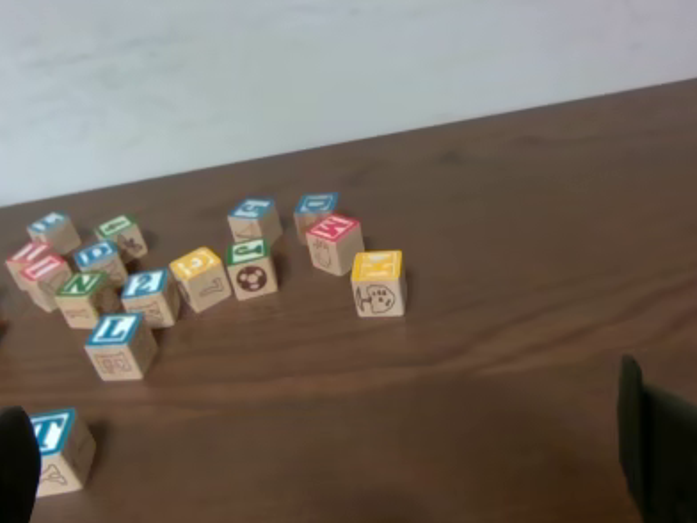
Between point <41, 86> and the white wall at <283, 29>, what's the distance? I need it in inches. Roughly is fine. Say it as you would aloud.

ten inches

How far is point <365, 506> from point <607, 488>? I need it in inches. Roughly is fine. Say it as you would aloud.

four inches

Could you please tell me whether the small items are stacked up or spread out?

Spread out

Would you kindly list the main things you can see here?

Wooden letter blocks and dark gripper fingers

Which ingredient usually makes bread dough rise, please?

Yeast

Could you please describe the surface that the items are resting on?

They are resting on a dark brown surface with a wood grain.

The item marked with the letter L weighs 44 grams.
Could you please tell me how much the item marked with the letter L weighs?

The item marked with the letter L weighs 44 grams.

